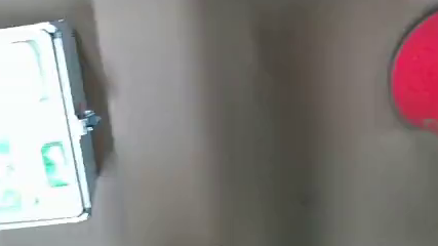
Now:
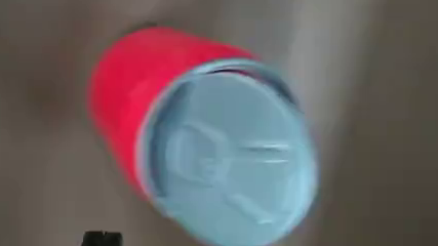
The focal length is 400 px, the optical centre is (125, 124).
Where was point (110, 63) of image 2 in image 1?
[431, 43]
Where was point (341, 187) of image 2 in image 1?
out of view
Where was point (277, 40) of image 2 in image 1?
out of view
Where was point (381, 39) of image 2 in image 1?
out of view
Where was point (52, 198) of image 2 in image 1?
[365, 176]
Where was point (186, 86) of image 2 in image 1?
out of view
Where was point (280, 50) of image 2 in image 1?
out of view
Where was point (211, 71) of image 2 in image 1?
out of view
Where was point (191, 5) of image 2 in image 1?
out of view
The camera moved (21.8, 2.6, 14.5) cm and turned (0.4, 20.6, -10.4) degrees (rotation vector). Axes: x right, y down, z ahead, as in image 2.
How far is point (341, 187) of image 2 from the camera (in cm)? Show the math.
Same point in image 1: out of view, so can't triangulate
Depth ≈ 70.0 cm
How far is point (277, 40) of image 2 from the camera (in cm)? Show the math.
Same point in image 1: out of view, so can't triangulate
Depth ≈ 58.0 cm
